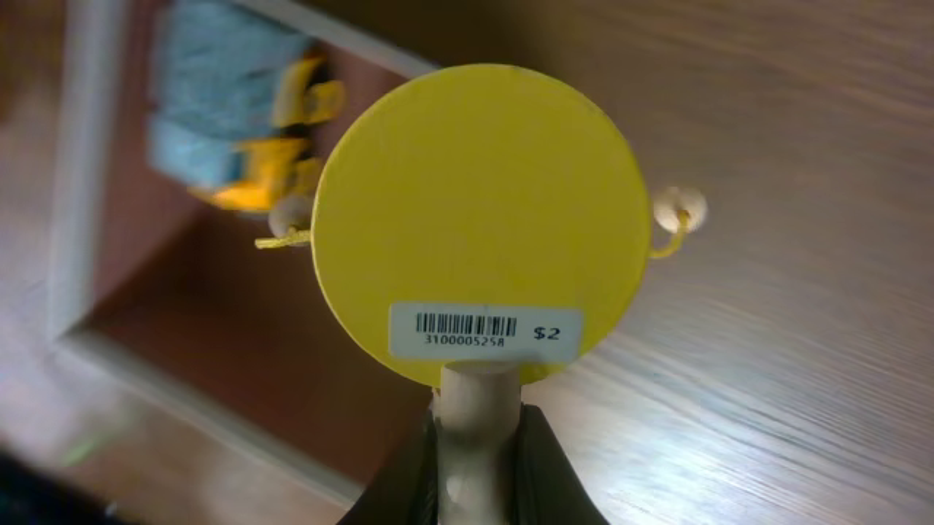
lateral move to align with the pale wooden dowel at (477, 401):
0.1 inches to the right
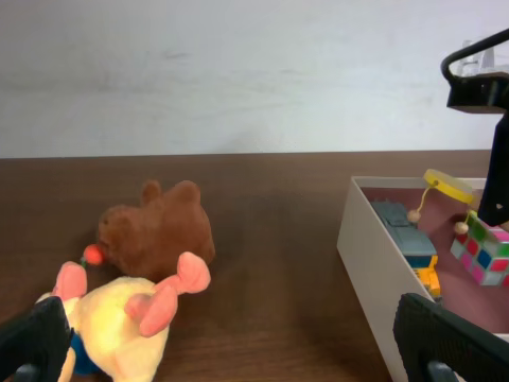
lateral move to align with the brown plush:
3.1 inches to the left
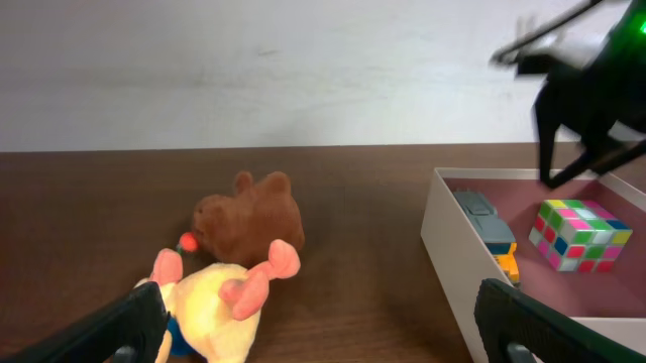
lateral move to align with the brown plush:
3.0 inches to the left
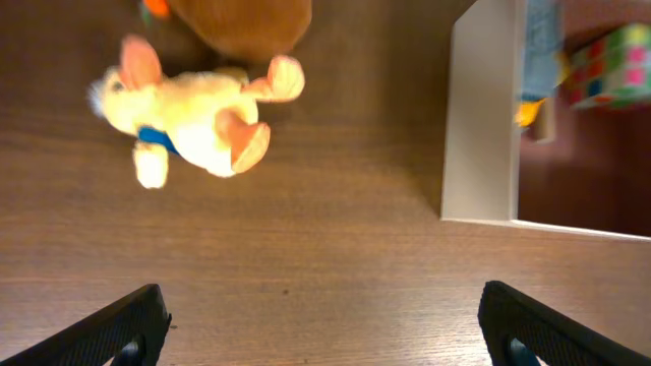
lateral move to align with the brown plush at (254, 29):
2.2 inches to the left
